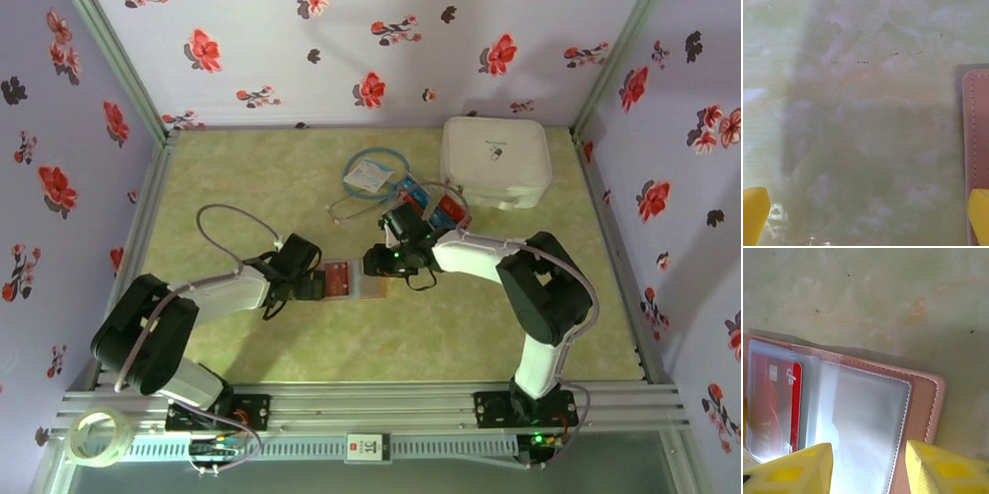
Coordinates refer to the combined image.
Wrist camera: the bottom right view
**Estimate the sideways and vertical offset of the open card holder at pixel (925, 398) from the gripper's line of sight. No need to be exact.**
Right 1 inch and up 1 inch.

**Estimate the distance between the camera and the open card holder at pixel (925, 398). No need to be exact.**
Approx. 4 inches.

